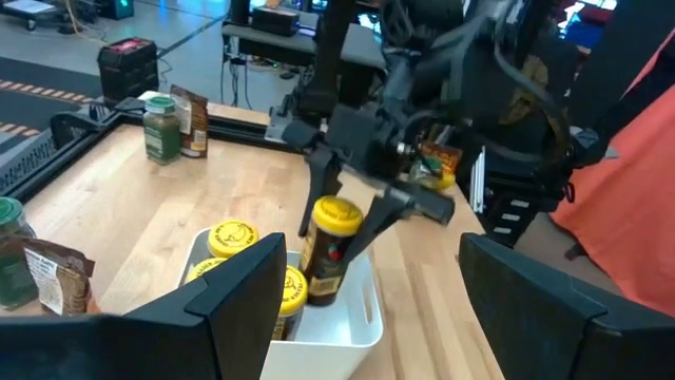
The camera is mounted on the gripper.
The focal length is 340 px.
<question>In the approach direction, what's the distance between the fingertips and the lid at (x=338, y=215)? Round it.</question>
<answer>Still 19 cm.</answer>
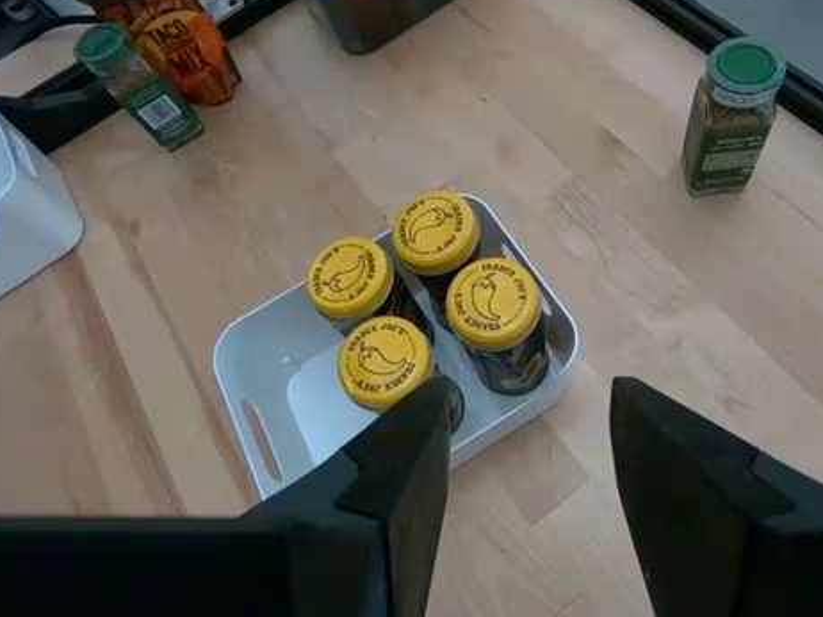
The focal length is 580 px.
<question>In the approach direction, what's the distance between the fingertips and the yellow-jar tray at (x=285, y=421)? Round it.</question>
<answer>Still 25 cm.</answer>
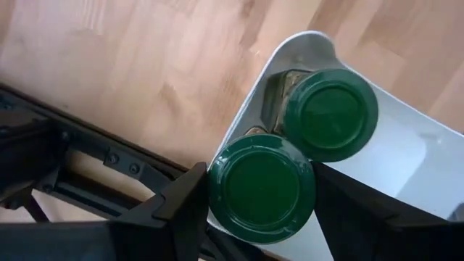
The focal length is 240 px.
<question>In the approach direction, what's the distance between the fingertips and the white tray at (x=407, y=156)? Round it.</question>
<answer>Still 11 cm.</answer>
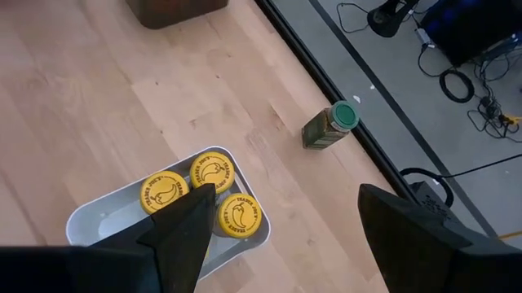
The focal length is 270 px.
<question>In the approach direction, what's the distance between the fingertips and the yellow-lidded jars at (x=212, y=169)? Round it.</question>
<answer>Still 17 cm.</answer>
